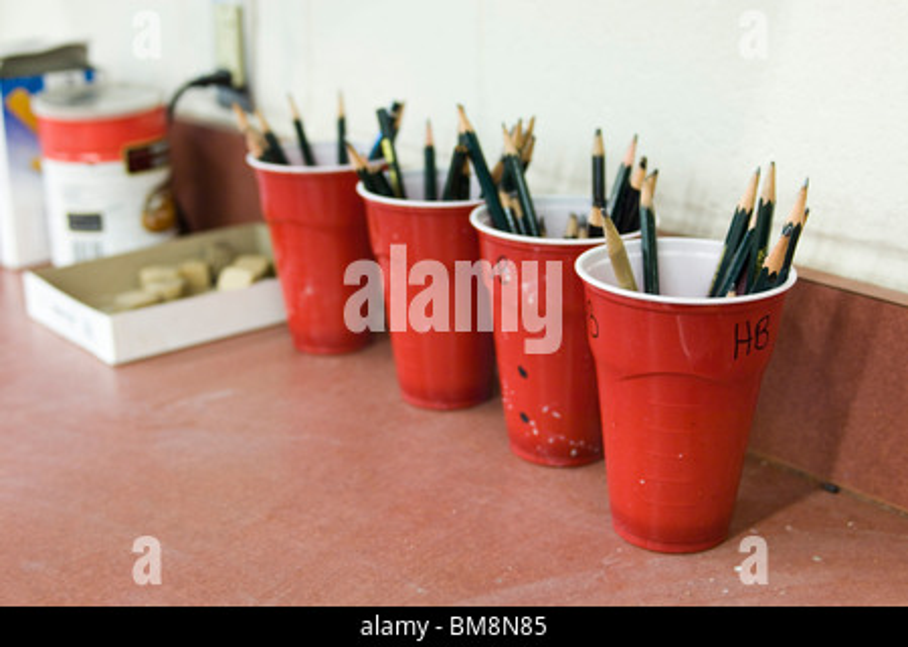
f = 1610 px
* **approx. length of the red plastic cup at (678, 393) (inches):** 5.3
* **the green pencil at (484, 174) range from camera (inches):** 30.3
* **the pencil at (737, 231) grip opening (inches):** 0.3
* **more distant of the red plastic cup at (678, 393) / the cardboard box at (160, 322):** cardboard box
